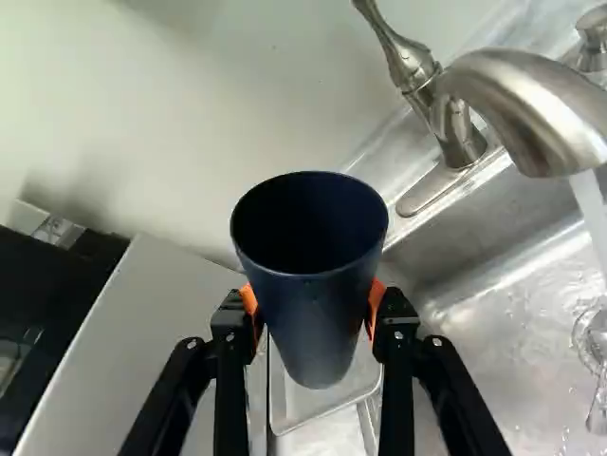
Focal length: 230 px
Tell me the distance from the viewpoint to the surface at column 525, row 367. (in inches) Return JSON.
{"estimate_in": 13.8}
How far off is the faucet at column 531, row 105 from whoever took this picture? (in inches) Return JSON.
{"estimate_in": 4.6}
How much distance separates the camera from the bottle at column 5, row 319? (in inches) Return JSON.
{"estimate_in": null}
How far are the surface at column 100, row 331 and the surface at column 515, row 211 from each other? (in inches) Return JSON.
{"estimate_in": 24.8}
